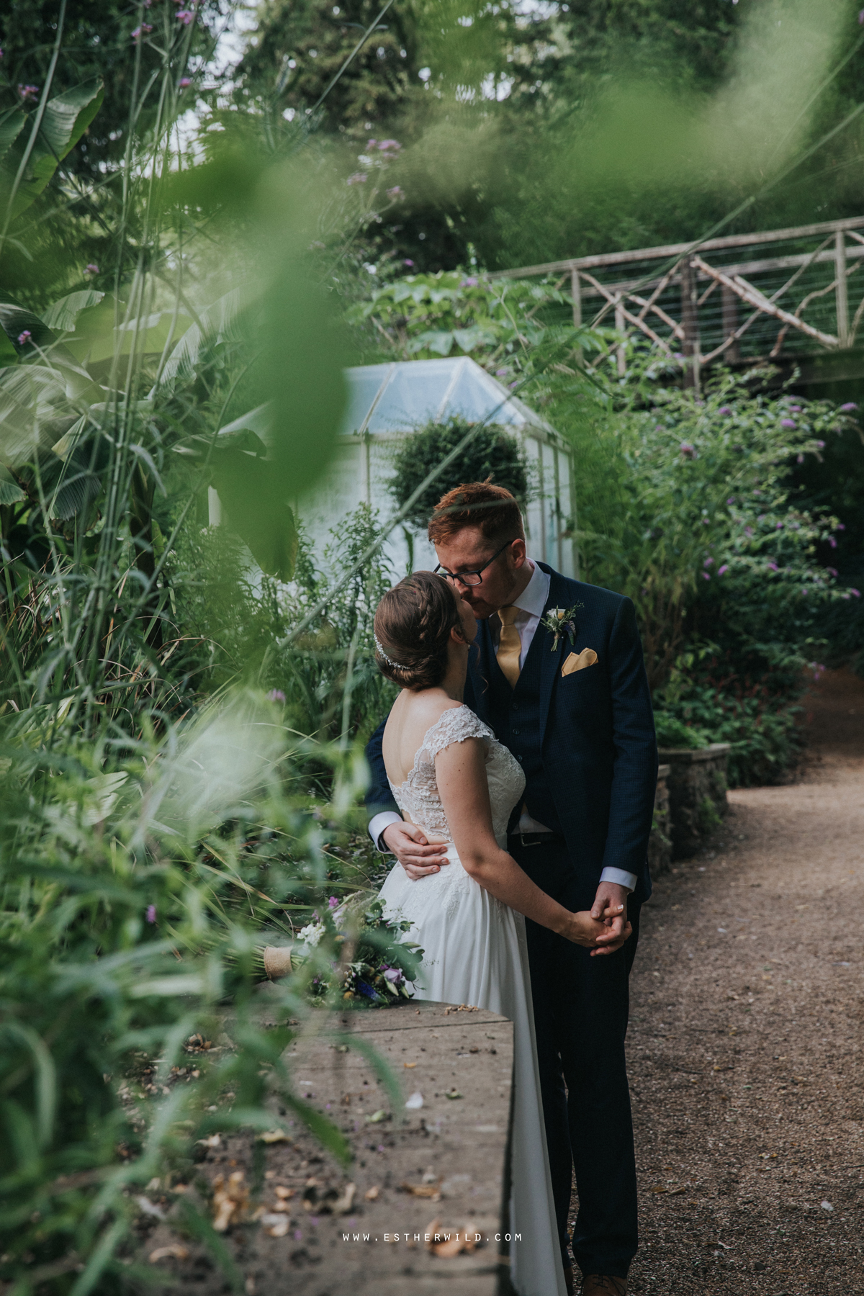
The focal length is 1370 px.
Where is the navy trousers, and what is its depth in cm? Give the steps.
Location: (582, 1071)
Edges: (559, 845), (605, 1273)
Size in the image = √((605 - 559)² + (1273 - 845)²) = 430 px
Real size ≈ 96.5 cm
Distance = focal length · real size / size in the image = 1370 · 96.5 / 430 = 307.5 cm
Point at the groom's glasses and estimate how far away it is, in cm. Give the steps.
Location: (470, 574)
Edges: (447, 579), (512, 542)
Size in the image = √((512 - 447)² + (579 - 542)²) = 75 px
Real size ≈ 16.4 cm
Distance = focal length · real size / size in the image = 1370 · 16.4 / 75 = 299.6 cm
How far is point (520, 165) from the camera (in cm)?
193.7
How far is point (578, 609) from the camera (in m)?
3.15
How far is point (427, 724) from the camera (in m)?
2.77
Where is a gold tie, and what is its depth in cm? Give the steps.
Location: (509, 646)
Edges: (507, 608), (510, 687)
Size in the image = √((510 - 507)² + (687 - 608)²) = 79 px
Real size ≈ 18.7 cm
Distance = focal length · real size / size in the image = 1370 · 18.7 / 79 = 324.3 cm
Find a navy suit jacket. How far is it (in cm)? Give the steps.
Location: (580, 734)
Edges: (544, 563), (591, 902)
Size in the image = √((591 - 544)² + (902 - 563)²) = 342 px
Real size ≈ 77.1 cm
Distance = focal length · real size / size in the image = 1370 · 77.1 / 342 = 308.9 cm
